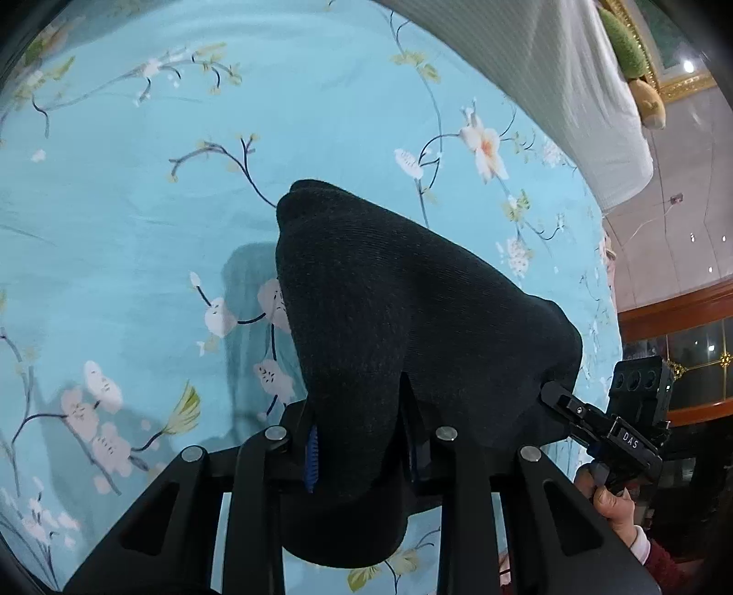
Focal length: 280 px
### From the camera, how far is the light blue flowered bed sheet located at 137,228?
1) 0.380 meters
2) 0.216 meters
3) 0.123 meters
3

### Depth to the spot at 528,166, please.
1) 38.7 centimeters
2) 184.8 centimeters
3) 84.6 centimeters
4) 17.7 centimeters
1

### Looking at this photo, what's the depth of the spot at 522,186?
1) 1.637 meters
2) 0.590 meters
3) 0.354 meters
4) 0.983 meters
3

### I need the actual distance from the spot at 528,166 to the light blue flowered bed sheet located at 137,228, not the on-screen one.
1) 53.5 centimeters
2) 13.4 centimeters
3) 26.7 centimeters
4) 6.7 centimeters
1

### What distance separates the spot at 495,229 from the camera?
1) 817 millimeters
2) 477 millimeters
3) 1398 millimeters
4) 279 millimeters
4

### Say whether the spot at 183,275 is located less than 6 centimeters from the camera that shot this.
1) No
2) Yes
1

